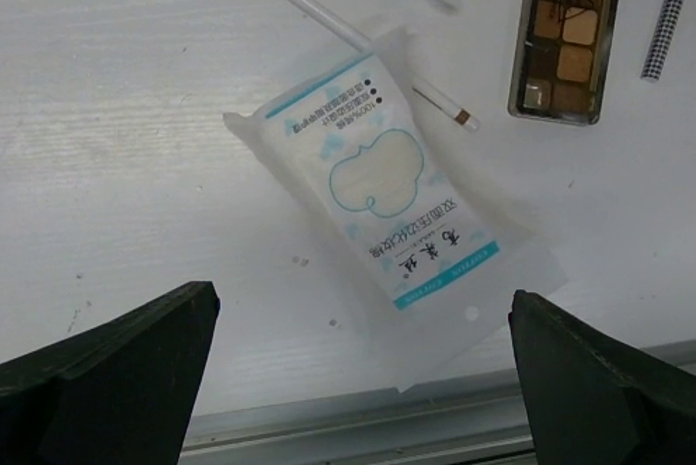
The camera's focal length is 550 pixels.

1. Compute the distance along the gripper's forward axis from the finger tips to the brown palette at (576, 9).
21.2 cm
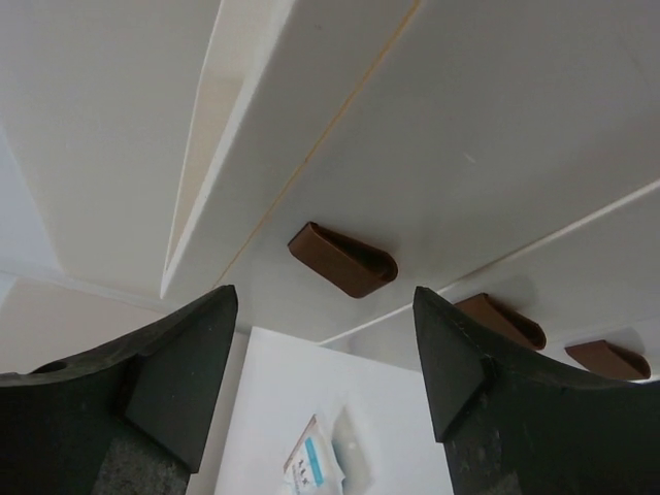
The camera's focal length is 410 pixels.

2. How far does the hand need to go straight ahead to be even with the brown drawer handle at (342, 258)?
0.5 cm
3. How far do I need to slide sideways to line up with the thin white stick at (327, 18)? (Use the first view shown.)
2.4 cm left
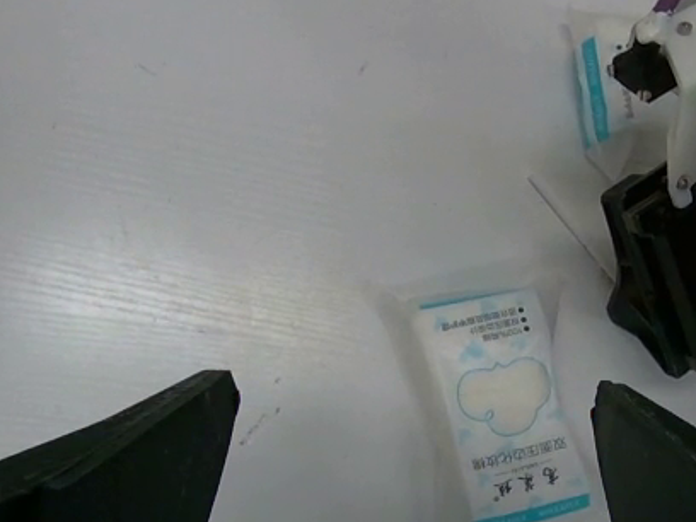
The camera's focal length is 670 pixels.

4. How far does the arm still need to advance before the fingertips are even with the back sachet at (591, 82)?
26.8 cm
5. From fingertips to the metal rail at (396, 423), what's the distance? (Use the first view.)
21.5 cm
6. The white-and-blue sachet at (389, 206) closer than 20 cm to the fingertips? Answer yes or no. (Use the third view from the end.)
yes
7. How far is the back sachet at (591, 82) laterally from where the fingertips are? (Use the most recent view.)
9.3 cm right
